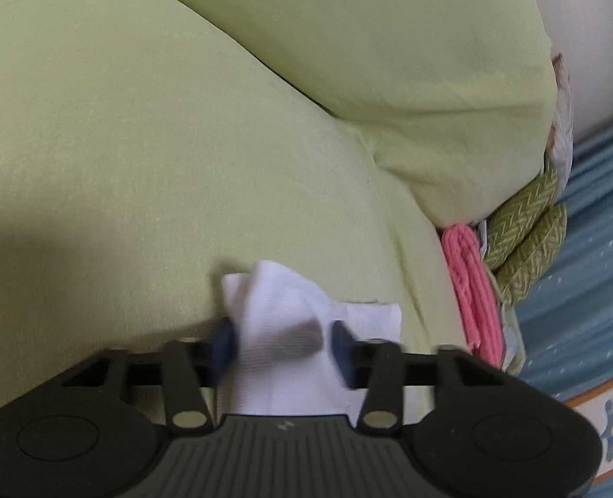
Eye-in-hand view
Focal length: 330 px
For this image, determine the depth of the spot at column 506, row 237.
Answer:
788 mm
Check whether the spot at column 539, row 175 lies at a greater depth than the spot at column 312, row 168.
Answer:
yes
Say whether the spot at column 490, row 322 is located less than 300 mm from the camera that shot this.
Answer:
no
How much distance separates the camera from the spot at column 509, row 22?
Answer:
306 mm
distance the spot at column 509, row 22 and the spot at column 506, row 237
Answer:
622 mm
